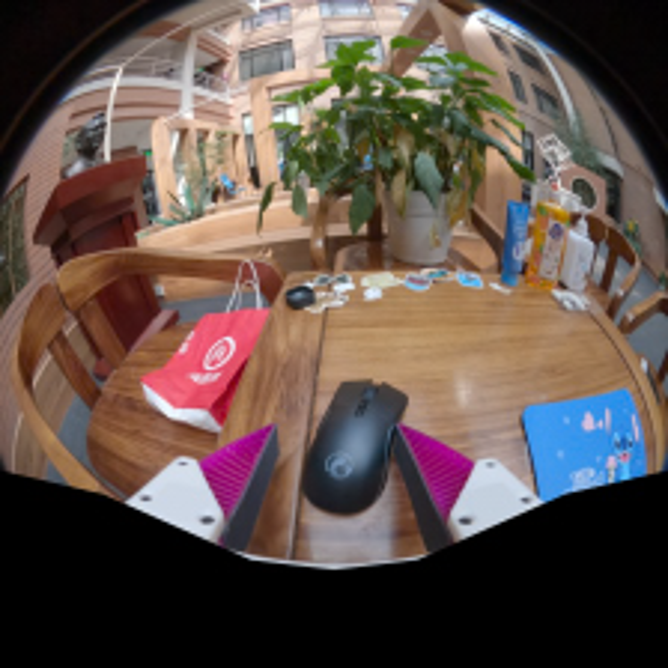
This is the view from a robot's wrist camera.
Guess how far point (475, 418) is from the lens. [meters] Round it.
0.21
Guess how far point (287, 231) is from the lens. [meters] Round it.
1.57
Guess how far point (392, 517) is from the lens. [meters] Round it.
0.15
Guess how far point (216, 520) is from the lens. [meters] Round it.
0.06
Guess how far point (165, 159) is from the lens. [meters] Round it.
3.42
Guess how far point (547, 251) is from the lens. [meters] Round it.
0.34
